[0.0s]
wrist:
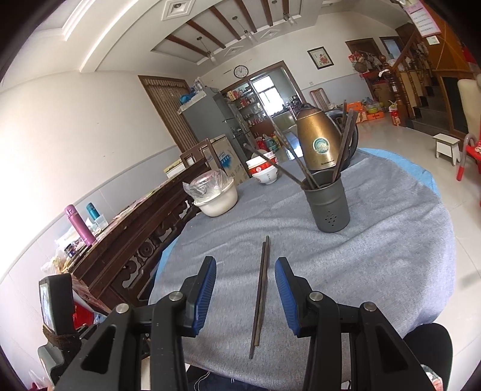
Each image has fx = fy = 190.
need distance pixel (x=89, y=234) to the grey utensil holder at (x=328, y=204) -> about 975 mm
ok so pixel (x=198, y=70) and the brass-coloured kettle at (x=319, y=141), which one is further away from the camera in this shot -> pixel (x=198, y=70)
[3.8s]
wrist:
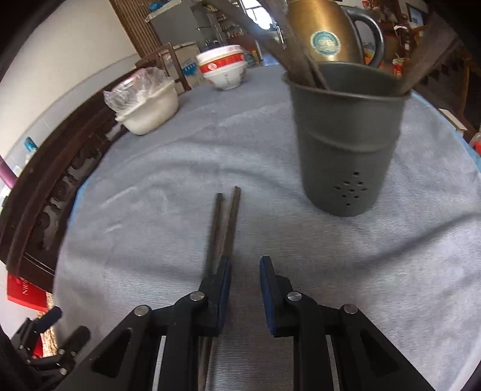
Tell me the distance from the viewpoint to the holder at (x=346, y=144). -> about 79 mm
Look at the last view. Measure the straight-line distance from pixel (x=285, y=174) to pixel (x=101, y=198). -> about 342 mm
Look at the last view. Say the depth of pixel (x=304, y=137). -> about 103 mm
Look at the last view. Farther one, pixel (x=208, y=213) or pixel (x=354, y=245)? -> pixel (x=208, y=213)
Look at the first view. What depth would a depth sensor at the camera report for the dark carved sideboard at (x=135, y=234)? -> about 592 mm
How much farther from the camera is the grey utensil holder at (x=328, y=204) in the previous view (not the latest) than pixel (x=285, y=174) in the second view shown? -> 128 mm
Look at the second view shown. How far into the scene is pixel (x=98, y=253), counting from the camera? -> about 201 mm
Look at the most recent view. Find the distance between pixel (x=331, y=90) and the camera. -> about 103 mm
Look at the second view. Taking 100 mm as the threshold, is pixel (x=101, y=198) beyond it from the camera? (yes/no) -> yes
